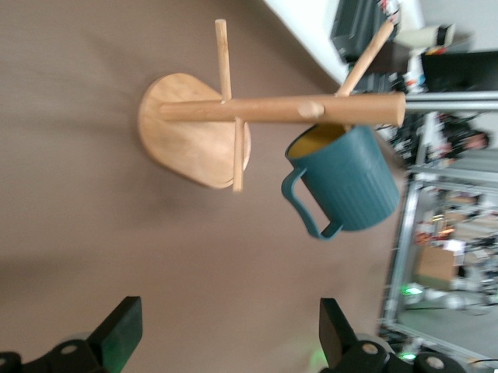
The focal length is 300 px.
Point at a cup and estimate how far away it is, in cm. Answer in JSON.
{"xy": [341, 166], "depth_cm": 25.4}
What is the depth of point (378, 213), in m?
0.278
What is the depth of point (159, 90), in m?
0.374
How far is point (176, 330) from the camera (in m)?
0.471
